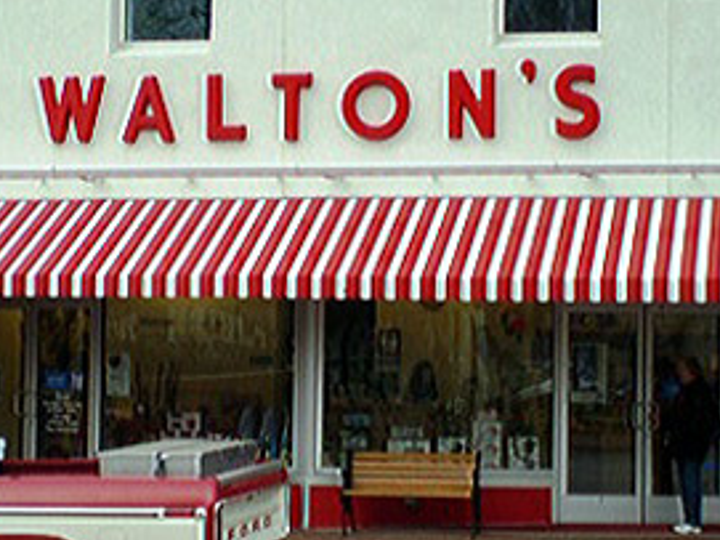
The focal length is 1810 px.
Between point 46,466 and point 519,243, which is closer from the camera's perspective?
point 46,466

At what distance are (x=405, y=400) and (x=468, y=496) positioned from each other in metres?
1.47

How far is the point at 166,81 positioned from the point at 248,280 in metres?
2.82

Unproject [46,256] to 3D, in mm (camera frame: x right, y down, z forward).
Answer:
(-2947, -126, 16926)

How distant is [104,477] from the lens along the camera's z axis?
35.3 feet

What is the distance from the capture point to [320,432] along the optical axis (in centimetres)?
1825

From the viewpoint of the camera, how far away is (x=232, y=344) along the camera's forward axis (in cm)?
1864

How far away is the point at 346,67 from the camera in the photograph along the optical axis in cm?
1772

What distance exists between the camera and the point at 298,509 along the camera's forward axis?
18.1 meters

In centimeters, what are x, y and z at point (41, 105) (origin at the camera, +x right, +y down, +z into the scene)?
(-323, -167, 1826)

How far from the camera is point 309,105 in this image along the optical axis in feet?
58.3

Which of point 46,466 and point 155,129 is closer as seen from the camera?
point 46,466

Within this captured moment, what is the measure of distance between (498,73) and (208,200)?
120 inches

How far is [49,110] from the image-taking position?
714 inches

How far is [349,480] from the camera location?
57.6 ft

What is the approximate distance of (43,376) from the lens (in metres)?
19.5

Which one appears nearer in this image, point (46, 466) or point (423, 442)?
point (46, 466)

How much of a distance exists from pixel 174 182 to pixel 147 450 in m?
7.15

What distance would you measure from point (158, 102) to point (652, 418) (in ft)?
18.9

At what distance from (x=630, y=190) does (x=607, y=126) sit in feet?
2.13

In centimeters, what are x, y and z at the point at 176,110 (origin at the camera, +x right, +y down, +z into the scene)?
(-182, -158, 1797)
